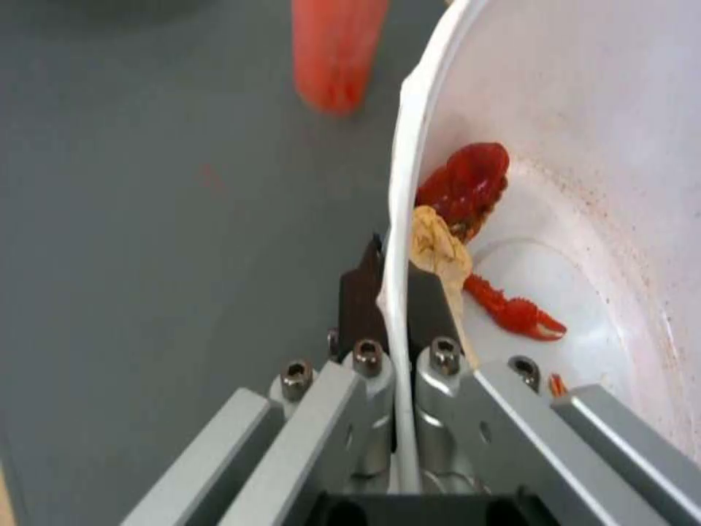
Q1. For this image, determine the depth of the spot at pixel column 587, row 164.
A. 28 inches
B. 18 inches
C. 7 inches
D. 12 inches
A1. C

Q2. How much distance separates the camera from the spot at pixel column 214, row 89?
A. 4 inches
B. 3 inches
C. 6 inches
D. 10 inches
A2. D

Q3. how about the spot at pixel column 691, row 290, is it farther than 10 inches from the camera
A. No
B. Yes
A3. A

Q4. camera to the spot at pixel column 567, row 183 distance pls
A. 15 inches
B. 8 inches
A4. B

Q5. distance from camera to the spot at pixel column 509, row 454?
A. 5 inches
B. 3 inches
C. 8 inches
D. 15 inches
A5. B

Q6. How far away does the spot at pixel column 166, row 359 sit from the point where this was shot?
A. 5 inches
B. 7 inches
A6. B

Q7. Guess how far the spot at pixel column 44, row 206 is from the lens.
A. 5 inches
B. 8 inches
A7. B

